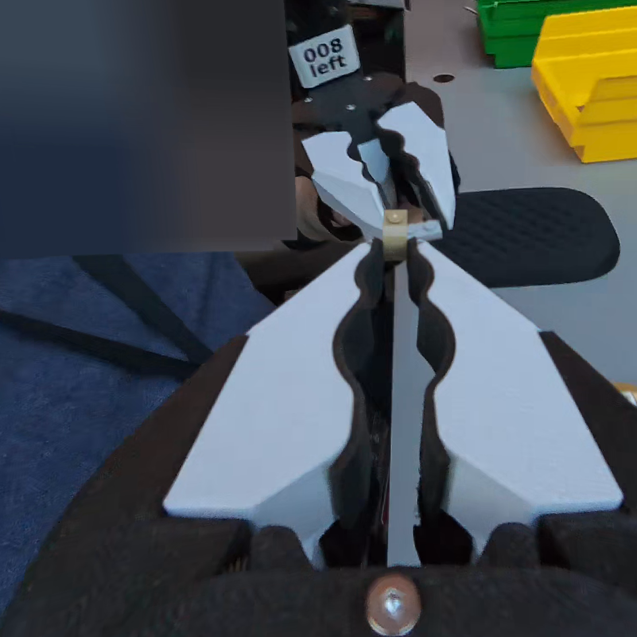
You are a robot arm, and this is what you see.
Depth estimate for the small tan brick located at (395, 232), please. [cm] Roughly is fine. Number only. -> 14
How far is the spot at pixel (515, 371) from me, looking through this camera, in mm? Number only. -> 82
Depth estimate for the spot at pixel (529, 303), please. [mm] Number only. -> 357
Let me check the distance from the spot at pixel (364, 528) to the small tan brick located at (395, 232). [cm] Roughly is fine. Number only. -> 20
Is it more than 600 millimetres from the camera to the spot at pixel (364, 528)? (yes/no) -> No.
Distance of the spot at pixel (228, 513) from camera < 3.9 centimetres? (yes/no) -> No.
